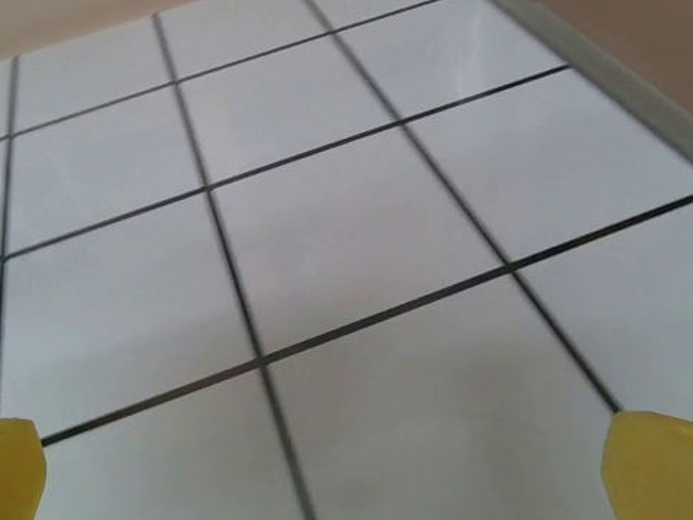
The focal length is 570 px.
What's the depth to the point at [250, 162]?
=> About 27.6 cm.
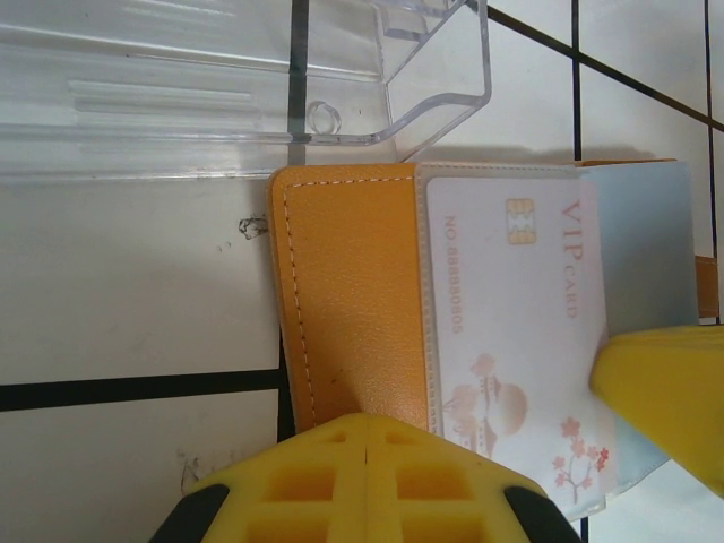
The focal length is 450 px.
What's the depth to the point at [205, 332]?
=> About 8.2 cm.
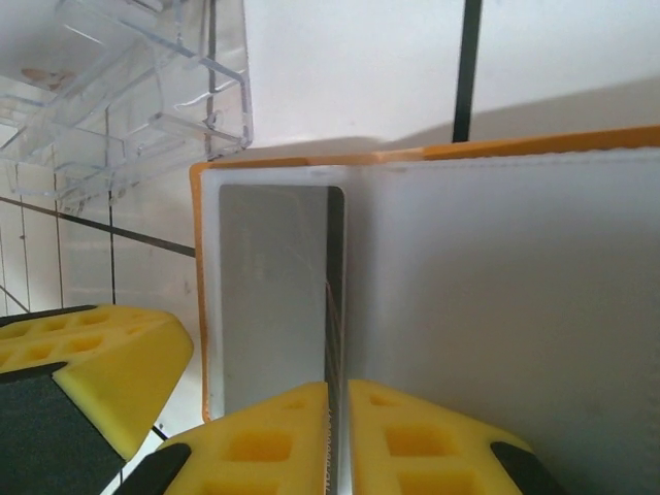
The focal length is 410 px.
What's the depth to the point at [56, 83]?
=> About 16.4 cm.
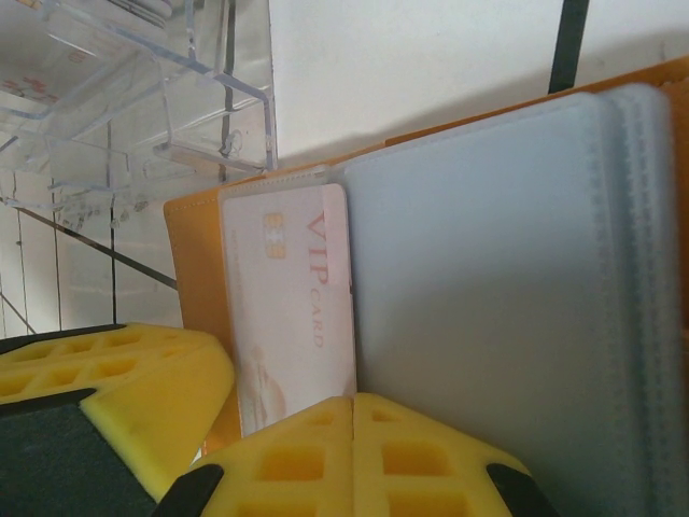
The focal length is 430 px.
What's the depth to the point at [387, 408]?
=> About 8.2 cm.
